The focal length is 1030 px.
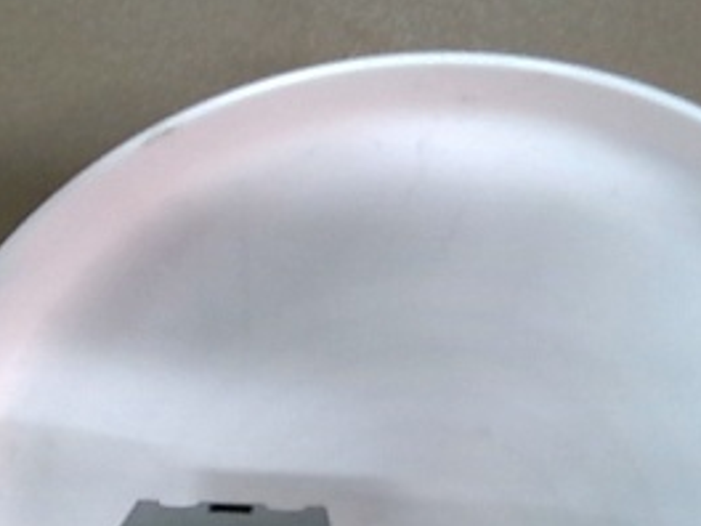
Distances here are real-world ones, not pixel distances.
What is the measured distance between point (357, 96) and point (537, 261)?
41mm

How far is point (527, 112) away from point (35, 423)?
0.095 meters

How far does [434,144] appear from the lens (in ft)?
0.540

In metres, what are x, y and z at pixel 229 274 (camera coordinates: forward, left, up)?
(0.171, 0.020, -0.002)

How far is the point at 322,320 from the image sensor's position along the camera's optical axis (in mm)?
173

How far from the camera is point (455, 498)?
0.591 ft

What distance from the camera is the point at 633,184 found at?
0.166 m

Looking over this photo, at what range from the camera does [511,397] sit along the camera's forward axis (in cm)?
17.7

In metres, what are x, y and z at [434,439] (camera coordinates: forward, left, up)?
(0.178, -0.014, -0.031)

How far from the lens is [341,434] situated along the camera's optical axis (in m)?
0.177

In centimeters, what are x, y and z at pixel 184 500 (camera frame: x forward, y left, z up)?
(17.8, 3.0, -4.2)

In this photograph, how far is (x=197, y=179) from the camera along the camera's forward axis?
16.4 cm

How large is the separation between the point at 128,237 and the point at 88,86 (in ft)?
0.088

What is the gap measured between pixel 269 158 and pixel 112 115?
0.029 meters

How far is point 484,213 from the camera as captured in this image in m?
0.169

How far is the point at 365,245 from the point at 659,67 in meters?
0.055

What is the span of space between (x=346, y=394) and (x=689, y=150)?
0.220 feet

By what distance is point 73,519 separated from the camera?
177 mm
